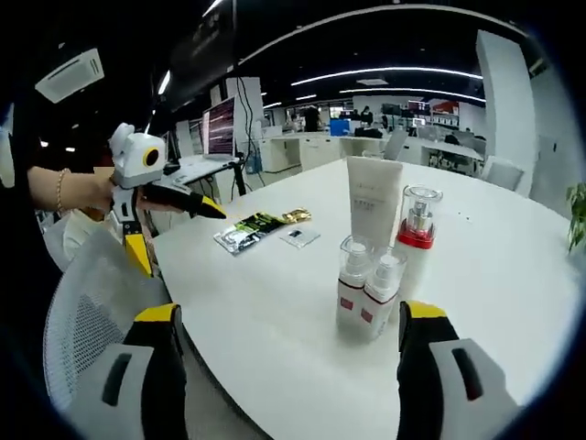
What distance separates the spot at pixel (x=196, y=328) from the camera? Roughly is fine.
Approximately 23 cm.

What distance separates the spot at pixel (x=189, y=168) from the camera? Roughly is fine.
Approximately 74 cm.

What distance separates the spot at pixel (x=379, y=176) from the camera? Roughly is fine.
Approximately 17 cm.

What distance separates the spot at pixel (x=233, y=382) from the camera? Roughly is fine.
Approximately 16 cm.

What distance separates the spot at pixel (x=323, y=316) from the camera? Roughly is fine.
Approximately 24 cm.

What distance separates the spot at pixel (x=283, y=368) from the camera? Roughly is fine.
Approximately 18 cm.

